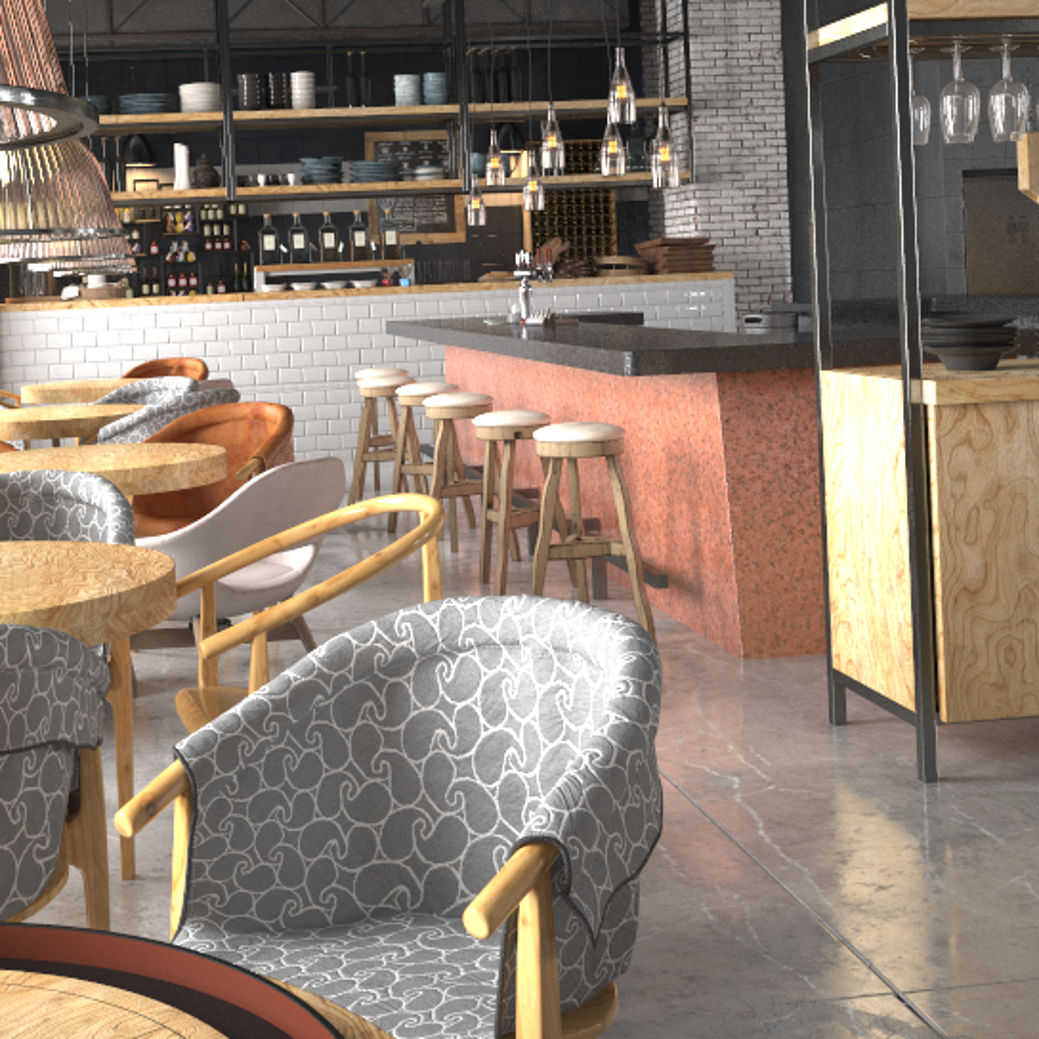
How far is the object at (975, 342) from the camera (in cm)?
467.9
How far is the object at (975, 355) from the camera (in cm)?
467.9
